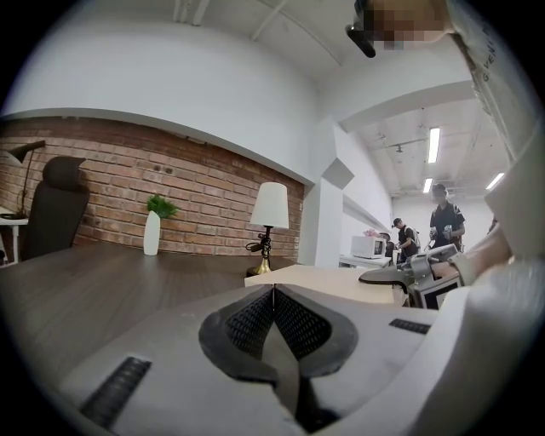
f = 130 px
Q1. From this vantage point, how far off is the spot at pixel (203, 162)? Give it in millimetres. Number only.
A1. 721

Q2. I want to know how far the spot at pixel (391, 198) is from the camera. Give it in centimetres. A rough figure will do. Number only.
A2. 404

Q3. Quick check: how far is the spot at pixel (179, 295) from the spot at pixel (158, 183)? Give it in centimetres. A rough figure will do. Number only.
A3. 64

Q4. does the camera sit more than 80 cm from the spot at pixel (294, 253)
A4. yes

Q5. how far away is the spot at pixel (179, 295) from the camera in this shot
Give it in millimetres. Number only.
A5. 269

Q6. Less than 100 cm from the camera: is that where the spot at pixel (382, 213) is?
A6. no

